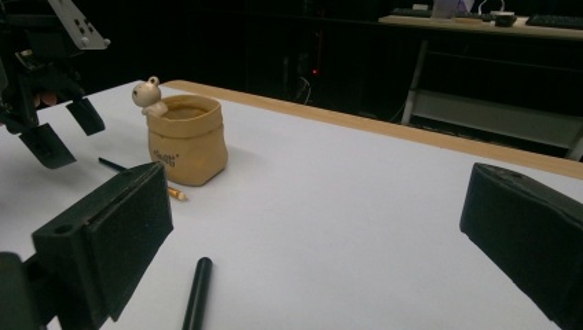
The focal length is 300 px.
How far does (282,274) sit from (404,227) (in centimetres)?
12.0

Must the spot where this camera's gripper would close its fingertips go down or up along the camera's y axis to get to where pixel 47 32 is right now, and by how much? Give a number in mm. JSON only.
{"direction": "up", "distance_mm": 118}

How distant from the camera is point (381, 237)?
0.845ft

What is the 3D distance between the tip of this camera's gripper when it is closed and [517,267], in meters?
0.064

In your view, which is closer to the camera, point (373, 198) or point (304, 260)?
point (304, 260)

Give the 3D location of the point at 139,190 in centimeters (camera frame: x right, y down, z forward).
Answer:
(-3.5, 0.6, 6.9)

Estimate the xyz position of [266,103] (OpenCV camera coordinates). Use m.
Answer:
(-0.048, -0.119, 0.582)

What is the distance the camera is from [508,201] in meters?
0.074

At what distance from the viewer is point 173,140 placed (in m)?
0.287

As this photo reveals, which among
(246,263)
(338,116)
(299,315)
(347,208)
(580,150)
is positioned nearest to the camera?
(299,315)

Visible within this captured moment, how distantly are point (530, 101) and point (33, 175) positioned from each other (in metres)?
1.746

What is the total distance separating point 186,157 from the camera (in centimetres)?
29.5

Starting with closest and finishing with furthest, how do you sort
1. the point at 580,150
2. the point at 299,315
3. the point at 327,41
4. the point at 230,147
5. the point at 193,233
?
the point at 299,315 → the point at 193,233 → the point at 230,147 → the point at 580,150 → the point at 327,41

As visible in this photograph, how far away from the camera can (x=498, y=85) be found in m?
1.394

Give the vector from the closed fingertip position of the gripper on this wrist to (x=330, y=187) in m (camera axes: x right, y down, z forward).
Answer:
(0.034, 0.018, 0.207)

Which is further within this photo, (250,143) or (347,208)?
(250,143)

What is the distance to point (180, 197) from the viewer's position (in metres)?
0.297

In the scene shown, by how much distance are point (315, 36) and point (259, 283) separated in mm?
1922

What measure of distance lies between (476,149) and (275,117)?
0.301 m

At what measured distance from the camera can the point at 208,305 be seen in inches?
7.93

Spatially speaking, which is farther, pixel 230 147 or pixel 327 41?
pixel 327 41

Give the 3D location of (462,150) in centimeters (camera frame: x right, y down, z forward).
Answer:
(24.3, -2.0, 42.0)

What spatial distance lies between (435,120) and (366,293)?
1.608 m

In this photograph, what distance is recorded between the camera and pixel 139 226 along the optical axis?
2.70 inches

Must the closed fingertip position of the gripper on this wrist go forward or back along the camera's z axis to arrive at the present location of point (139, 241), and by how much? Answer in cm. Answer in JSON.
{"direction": "back", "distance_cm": 4.3}

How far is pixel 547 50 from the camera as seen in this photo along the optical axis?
83.7 cm

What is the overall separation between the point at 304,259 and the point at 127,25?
138.3 centimetres
